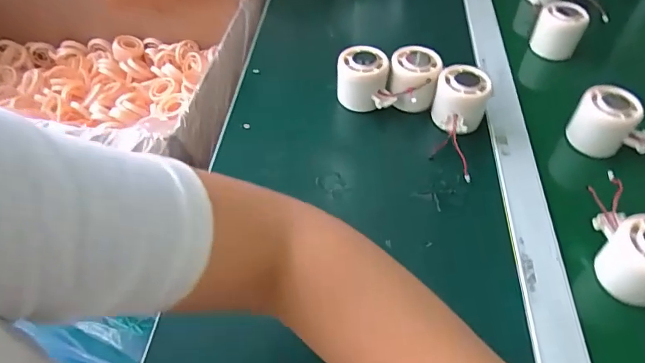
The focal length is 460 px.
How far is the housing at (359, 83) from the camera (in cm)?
52.1
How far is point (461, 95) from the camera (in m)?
0.467
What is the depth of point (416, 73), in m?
0.496
